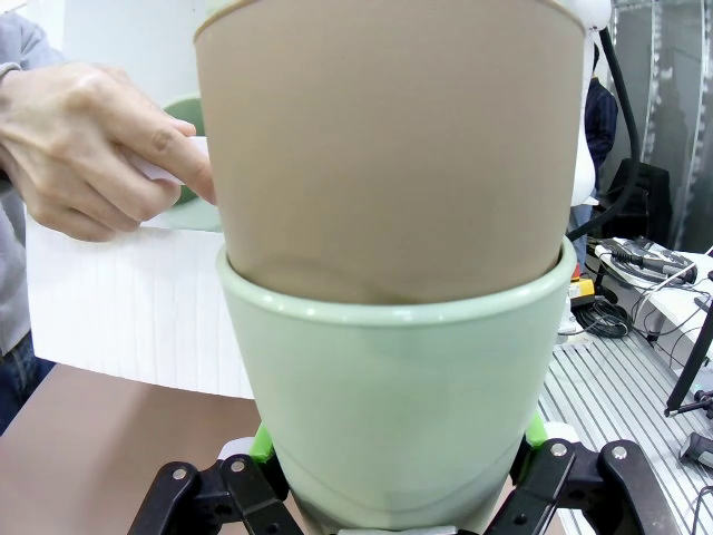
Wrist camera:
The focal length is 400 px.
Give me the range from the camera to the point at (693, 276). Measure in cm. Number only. 82.2
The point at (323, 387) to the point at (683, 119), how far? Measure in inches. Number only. 133.3
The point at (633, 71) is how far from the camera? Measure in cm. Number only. 256.0
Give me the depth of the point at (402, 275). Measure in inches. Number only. 2.5
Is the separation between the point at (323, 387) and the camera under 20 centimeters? Yep.
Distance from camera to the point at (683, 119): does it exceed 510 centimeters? Nope.
